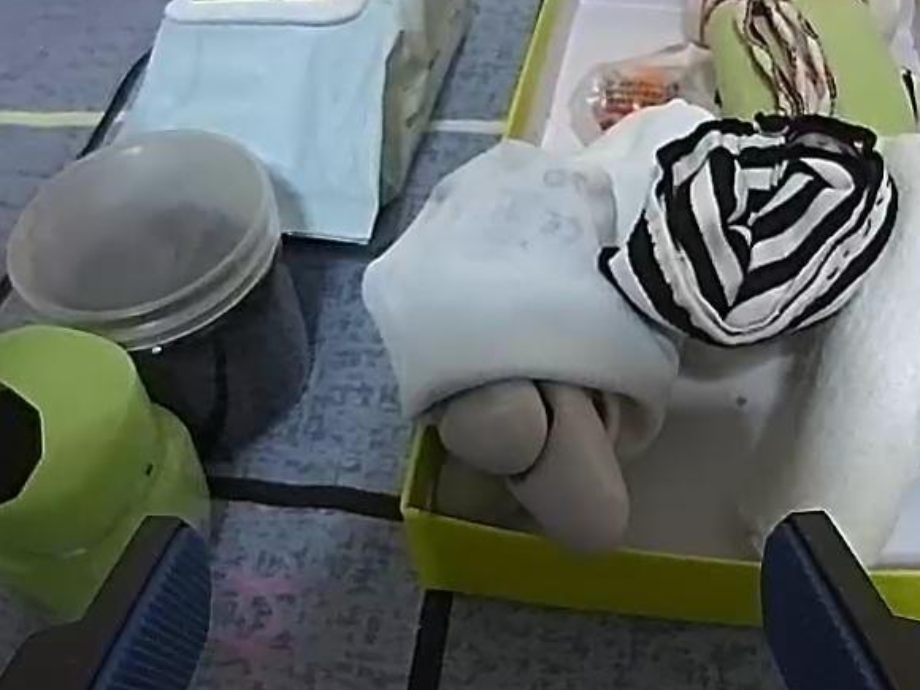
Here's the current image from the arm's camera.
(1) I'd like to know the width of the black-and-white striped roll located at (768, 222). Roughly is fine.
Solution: roughly 51 mm
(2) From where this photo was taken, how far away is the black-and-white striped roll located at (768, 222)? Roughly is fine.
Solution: roughly 200 mm
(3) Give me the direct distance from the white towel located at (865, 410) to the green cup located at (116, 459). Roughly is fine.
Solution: roughly 153 mm
